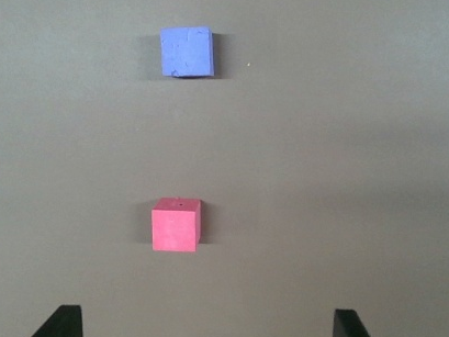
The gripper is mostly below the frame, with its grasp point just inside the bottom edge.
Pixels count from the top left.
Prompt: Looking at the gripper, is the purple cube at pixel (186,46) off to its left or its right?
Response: left

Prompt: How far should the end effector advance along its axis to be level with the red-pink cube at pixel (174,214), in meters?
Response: approximately 0.412 m

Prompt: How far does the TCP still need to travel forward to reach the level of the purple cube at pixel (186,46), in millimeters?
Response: approximately 390 mm

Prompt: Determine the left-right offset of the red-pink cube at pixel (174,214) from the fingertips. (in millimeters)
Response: 73 mm to the left

